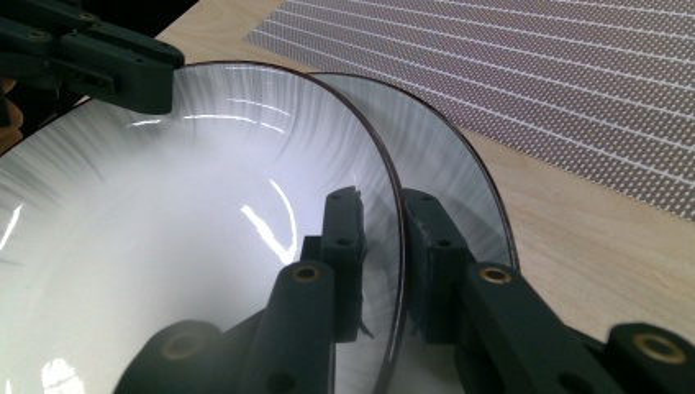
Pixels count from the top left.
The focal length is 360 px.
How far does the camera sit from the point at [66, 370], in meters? about 0.148 m
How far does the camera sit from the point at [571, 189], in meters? about 0.126 m
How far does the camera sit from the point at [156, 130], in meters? about 0.163 m
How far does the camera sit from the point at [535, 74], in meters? about 0.159 m
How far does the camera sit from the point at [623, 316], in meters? about 0.102 m
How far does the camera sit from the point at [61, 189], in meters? about 0.163 m
